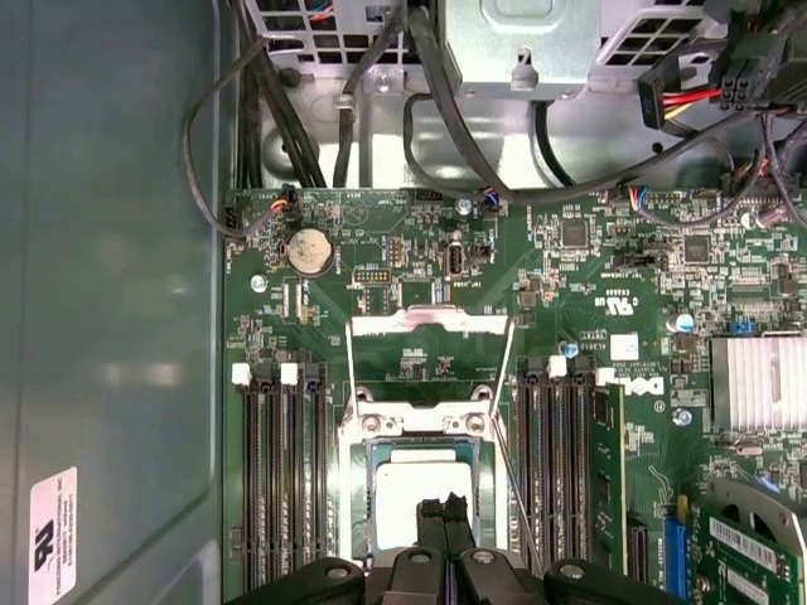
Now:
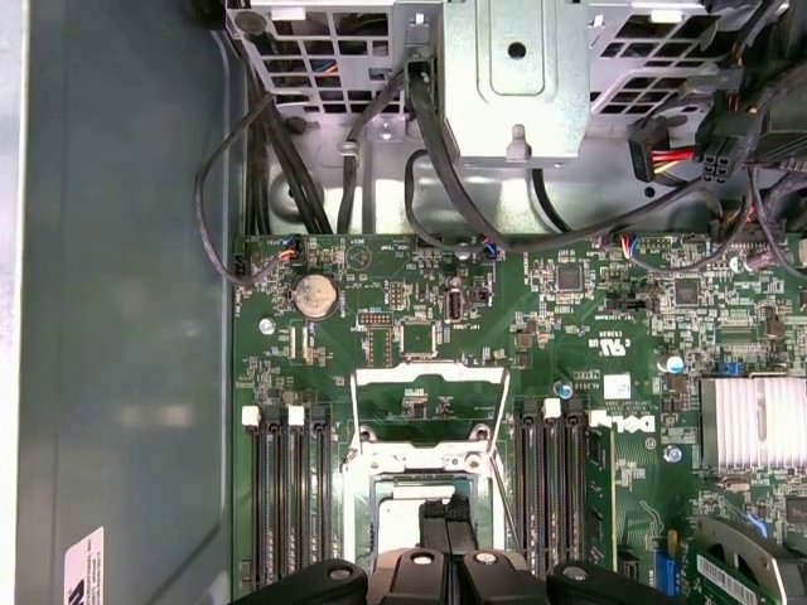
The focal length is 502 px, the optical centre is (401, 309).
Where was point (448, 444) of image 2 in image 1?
[448, 404]
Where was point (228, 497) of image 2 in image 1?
[218, 462]
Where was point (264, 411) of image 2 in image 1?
[255, 369]
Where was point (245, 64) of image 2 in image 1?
[236, 11]
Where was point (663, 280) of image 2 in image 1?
[672, 237]
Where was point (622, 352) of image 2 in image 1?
[629, 311]
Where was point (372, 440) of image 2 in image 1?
[369, 401]
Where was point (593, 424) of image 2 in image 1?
[600, 383]
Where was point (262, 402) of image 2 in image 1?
[254, 362]
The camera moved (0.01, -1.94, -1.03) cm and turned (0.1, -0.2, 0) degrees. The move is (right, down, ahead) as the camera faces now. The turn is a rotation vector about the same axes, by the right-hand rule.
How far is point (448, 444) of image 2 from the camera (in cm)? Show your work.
In image 1: (448, 404)
Lens distortion: small
Corrected for the turn = (448, 404) rotated by (-0.1, 0.2, 0) degrees = (450, 405)
Parallax in y = 405 - 444 = -39 px
Pixels from centre = 405 - 309 = 96 px
Depth = (focal length * move down - pixels from centre * move ahead) / parallax = (502 * (-1.94) - 96 * (-1.03)) / (-39) = (-973.88 - (-98.88)) / (-39) = -875 / (-39) = 22.4 cm
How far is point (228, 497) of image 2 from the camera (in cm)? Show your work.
In image 1: (218, 462)
Lens distortion: small
Corrected for the turn = (218, 462) rotated by (-0.1, 0.2, 0) degrees = (220, 463)
Parallax in y = 463 - 497 = -34 px
Pixels from centre = 463 - 309 = 154 px
Depth = (focal length * move down - pixels from centre * move ahead) / parallax = (502 * (-1.94) - 154 * (-1.03)) / (-34) = (-973.88 - (-158.62)) / (-34) = -815.26 / (-34) = 24.0 cm
